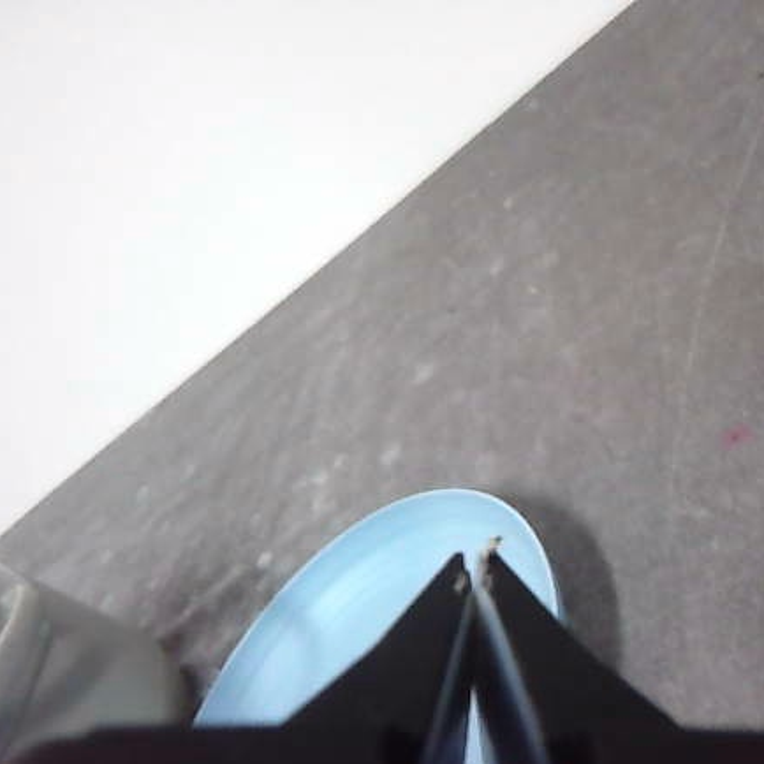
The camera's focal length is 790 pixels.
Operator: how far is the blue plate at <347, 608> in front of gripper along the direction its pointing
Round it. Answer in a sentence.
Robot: For the fingertips to be even with the blue plate at <347, 608>, the arm must advance 20 centimetres.
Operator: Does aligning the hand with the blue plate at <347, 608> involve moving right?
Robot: No
